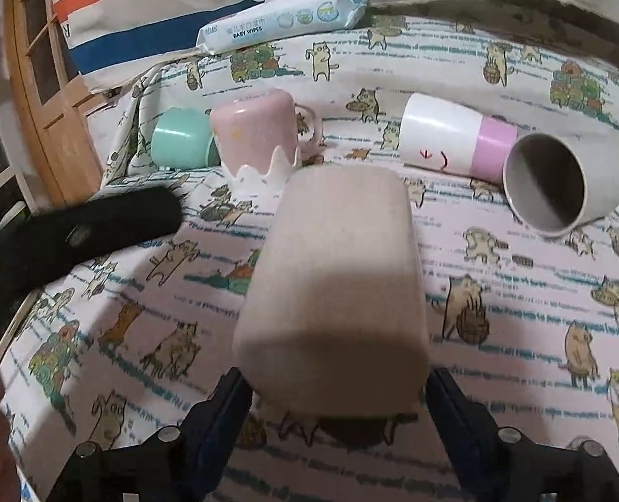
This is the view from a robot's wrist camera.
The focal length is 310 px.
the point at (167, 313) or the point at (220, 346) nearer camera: point at (220, 346)
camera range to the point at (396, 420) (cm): 11.5
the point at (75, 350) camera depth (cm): 17.5
